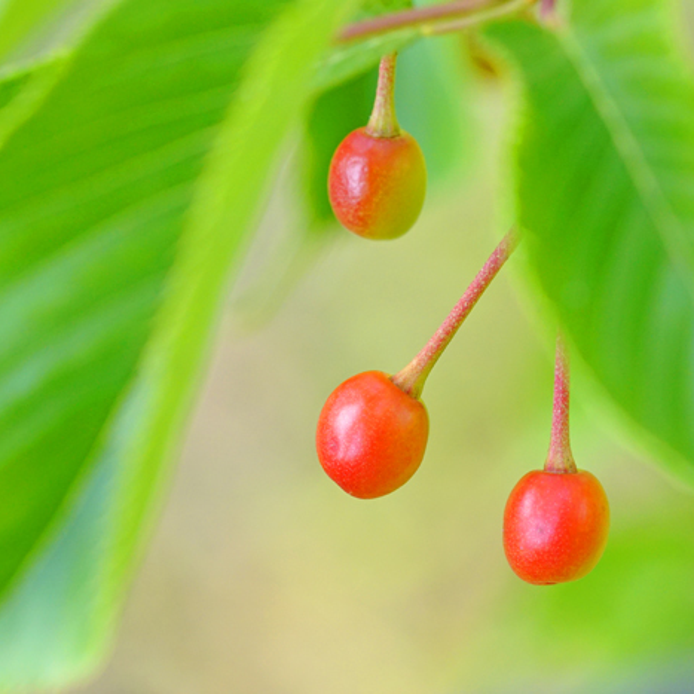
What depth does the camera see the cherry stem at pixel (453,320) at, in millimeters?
Close to 113 mm.
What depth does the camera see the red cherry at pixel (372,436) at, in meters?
Maybe 0.113 m.
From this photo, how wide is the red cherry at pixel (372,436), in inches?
The red cherry at pixel (372,436): about 0.3 in.
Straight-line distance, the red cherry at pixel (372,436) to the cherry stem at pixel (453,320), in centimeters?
My estimate is 1.1 cm.
